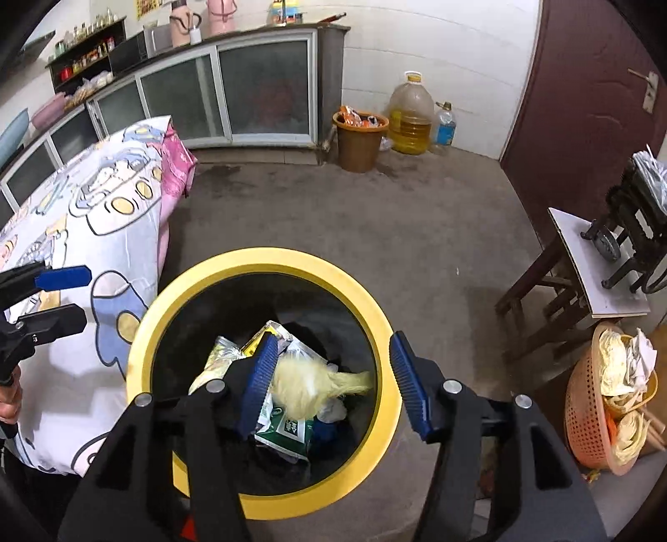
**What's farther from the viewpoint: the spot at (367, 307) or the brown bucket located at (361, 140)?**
the brown bucket located at (361, 140)

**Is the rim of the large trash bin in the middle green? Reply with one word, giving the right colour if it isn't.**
Yellow

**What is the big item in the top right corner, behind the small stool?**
It is a dark red door with a metal handle.

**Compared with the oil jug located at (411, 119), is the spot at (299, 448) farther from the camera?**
no

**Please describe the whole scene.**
The view looks down on a room with a grey floor, where a black bin with a yellow rim holds some trash between the dark gripper jaws. A table with a cartoon-print cloth is on the left, and low cabinets with framed panels run along the back. On the right there is a small stool with a dark object on it and a woven-looking basket of pale items.

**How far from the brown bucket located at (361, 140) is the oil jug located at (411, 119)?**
423 mm

